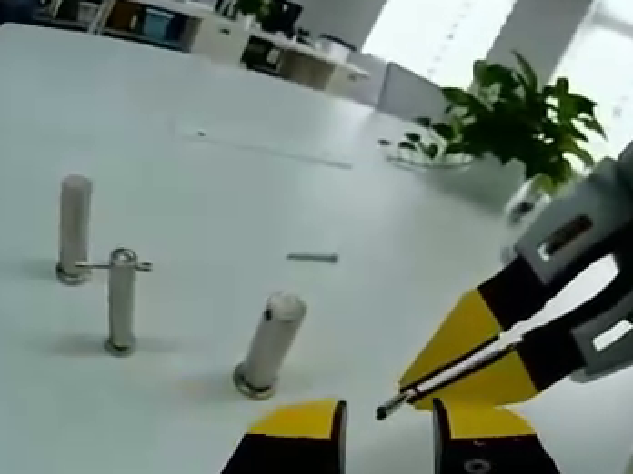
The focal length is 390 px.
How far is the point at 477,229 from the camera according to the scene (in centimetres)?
63.3

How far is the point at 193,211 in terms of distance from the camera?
337mm

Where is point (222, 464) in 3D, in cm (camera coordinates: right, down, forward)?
(-5.0, 11.0, 16.2)

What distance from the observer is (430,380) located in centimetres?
13.8

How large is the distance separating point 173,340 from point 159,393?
0.131 ft

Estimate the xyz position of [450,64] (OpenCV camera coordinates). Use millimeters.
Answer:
(1149, -1557, 3052)

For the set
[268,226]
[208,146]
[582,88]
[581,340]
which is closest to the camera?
[581,340]

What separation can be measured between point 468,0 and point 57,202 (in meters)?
3.79

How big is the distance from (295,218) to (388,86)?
1162 mm

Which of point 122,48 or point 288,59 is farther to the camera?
point 288,59

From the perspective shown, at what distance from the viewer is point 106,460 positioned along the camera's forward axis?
137mm

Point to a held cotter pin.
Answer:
(421, 389)

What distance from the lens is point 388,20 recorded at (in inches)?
148.46

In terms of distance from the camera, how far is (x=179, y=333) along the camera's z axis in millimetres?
221

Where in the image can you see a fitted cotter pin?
(97,267)

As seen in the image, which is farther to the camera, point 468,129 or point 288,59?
point 288,59

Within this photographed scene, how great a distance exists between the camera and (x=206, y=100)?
2.082 feet

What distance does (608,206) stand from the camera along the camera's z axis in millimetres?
124

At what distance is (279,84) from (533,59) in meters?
2.28
